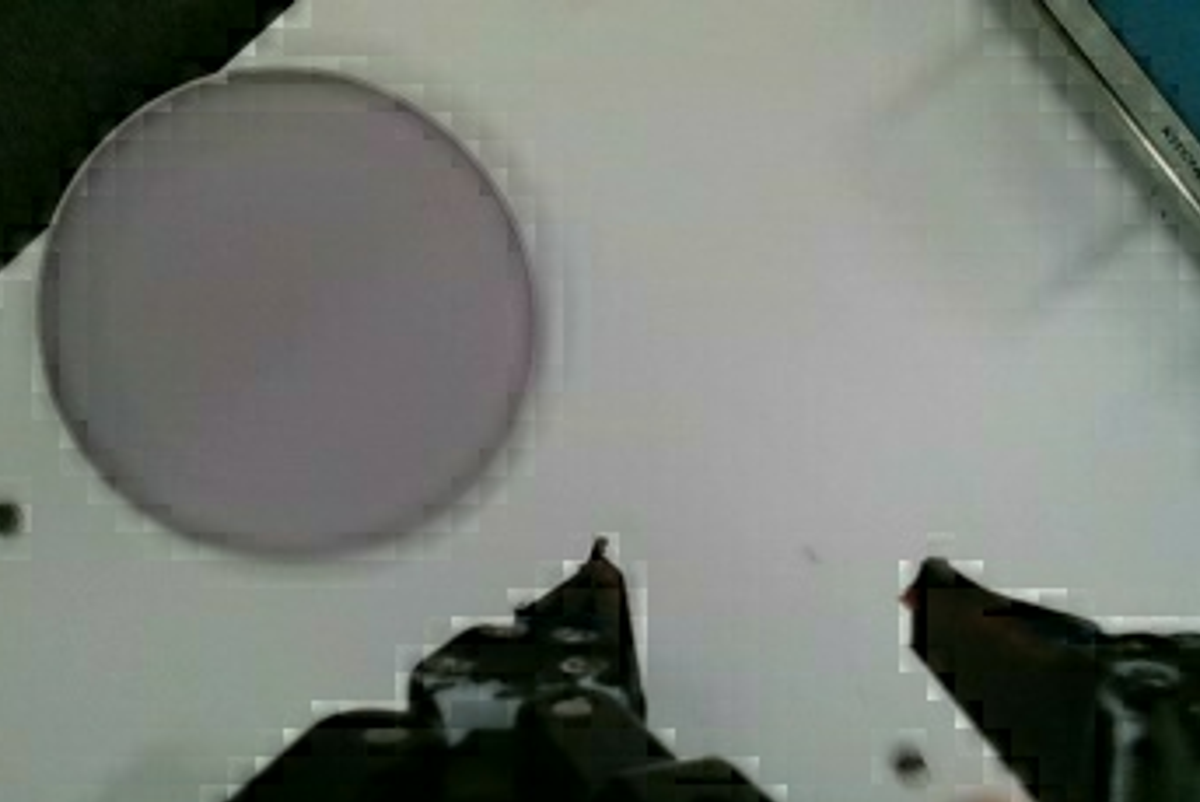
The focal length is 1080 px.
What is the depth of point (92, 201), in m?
0.49
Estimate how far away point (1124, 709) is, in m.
0.12
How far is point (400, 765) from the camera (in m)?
0.10
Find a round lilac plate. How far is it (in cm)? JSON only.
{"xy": [285, 306], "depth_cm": 50.0}
